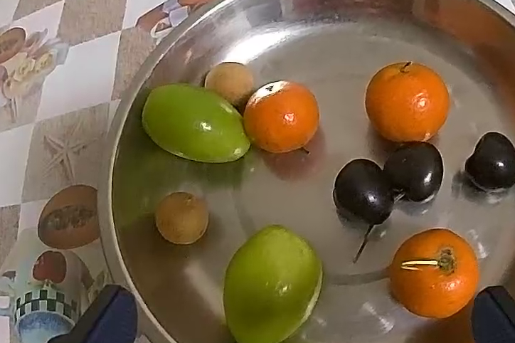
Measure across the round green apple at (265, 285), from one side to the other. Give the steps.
Actual span ≈ 4.0 cm
Edges: (234, 254), (302, 322)
Span in the image = √((302 − 234)² + (322 − 254)²) = 96 px
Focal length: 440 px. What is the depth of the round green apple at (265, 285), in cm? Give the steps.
Depth = focal length × actual span ÷ span in the image = 440 × 4.0 ÷ 96 = 18.3 cm
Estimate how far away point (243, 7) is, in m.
0.239
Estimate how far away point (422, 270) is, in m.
0.161
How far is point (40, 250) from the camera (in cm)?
22.5
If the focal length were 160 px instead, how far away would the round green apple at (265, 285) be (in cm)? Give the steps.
Depth = focal length × actual span ÷ span in the image = 160 × 4.0 ÷ 96 = 6.7 cm
